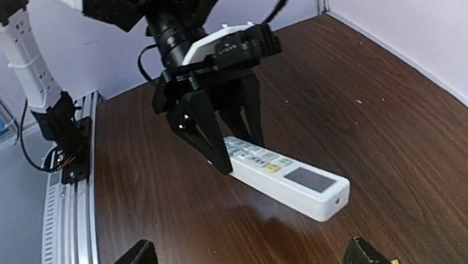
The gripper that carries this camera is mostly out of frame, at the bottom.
- gripper tip distance to the remote at (x=314, y=192): 10.8 cm.
